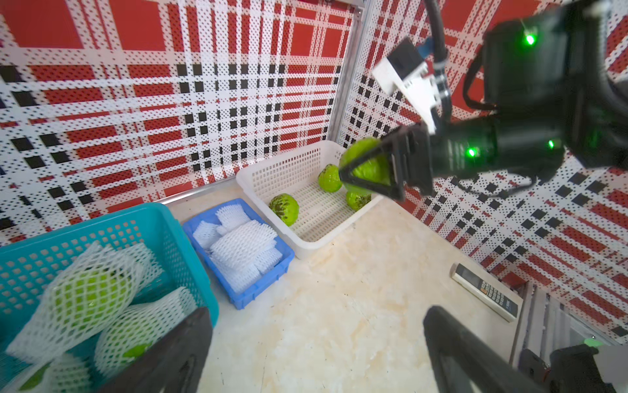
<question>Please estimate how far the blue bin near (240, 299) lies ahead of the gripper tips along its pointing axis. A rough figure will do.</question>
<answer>182 mm</answer>
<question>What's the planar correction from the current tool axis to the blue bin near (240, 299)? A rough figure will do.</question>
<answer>123 mm left, then 213 mm down</answer>
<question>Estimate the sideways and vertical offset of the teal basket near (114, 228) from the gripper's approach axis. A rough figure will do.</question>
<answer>340 mm left, then 127 mm down</answer>
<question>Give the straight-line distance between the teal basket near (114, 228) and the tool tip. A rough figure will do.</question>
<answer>437 mm</answer>
